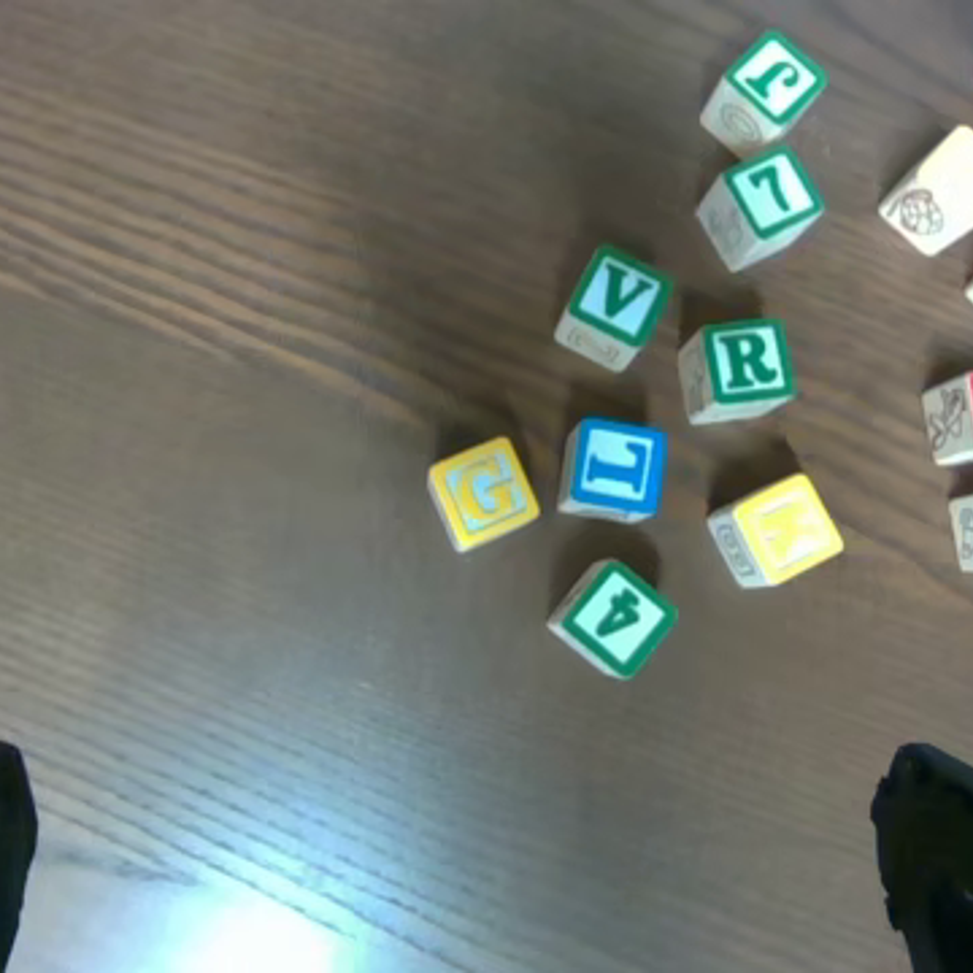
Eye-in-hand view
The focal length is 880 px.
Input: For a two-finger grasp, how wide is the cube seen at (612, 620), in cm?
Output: 3.4 centimeters
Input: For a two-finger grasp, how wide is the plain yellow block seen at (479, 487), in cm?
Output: 3.1 centimeters
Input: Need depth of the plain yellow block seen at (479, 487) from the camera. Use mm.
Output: 300 millimeters
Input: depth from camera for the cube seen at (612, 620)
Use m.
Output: 0.296 meters
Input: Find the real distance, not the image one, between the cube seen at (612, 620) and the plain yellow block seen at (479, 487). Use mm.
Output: 63 millimeters
